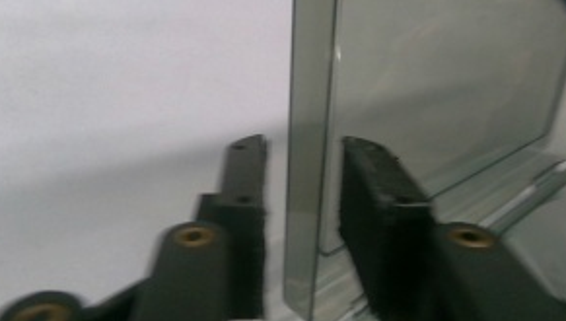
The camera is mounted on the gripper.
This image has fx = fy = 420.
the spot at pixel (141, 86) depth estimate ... 0.172 meters.
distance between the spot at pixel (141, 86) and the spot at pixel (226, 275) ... 0.127 meters.
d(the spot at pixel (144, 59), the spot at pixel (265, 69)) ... 0.060 meters.
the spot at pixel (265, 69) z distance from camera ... 0.212 meters.
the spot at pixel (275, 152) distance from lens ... 0.189 meters.
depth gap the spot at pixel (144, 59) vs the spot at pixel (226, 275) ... 0.114 meters.
